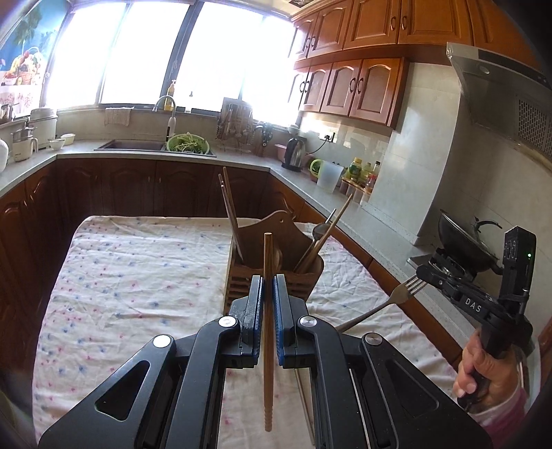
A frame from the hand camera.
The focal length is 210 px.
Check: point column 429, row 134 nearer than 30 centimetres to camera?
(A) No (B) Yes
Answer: A
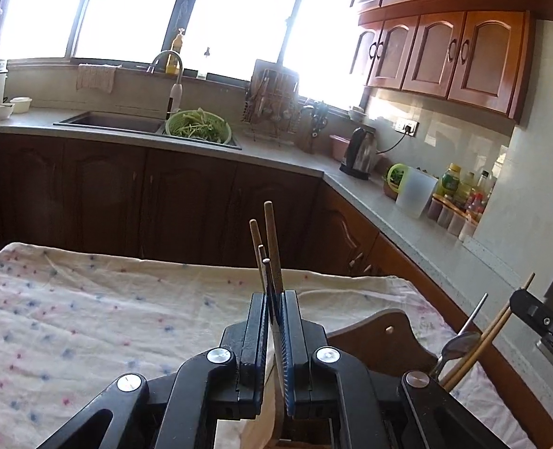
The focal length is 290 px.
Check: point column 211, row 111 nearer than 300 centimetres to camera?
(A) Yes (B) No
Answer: A
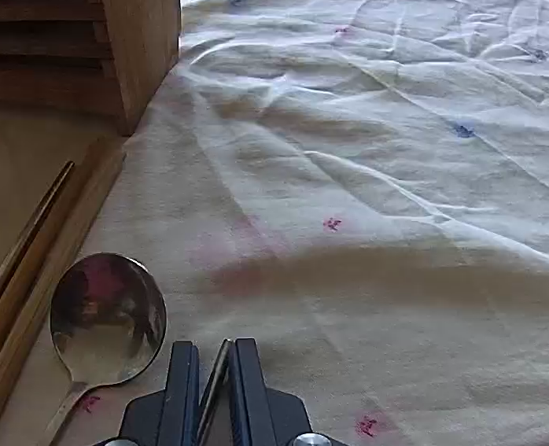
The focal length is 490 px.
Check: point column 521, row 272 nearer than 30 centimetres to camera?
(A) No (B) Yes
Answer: B
